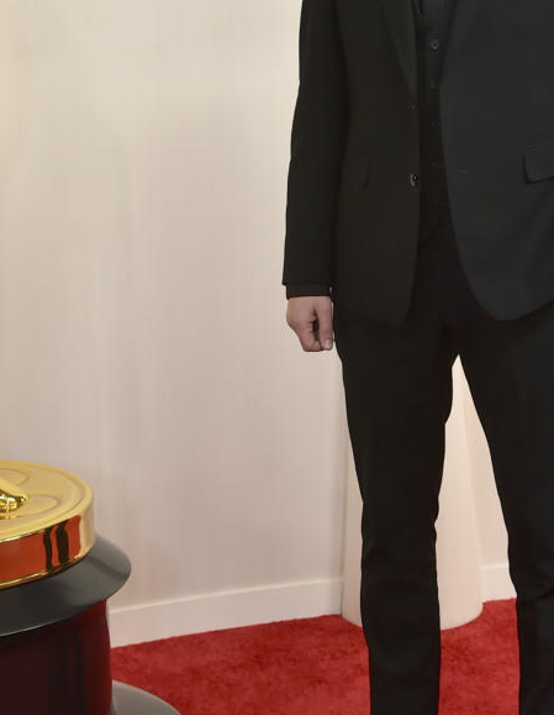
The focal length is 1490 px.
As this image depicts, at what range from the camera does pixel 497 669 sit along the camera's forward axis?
2724mm

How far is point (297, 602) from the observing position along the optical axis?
3.04 metres

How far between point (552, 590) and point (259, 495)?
105cm

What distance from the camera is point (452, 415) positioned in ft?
9.73

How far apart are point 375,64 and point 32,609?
2.81 ft

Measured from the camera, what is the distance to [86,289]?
2827 mm

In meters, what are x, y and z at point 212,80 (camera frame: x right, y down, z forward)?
(-0.12, -0.53, 2.83)

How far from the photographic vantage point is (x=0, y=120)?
272 centimetres

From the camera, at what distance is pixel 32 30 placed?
8.88ft

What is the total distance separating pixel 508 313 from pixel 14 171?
1.18m

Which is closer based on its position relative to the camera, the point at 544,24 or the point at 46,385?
the point at 544,24

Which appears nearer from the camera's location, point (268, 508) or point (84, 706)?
point (84, 706)

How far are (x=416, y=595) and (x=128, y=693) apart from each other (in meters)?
0.51

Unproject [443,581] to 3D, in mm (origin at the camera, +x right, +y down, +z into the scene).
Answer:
(327, 436, 2952)

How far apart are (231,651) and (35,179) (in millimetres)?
957

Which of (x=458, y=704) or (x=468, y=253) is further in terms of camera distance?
(x=458, y=704)

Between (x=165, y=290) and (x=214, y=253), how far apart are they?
12 cm

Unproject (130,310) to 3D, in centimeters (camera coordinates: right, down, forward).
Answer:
(-28, -9, 286)

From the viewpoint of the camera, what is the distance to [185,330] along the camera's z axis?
290 centimetres

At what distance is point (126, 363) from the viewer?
288 cm

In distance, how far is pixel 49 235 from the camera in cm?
279
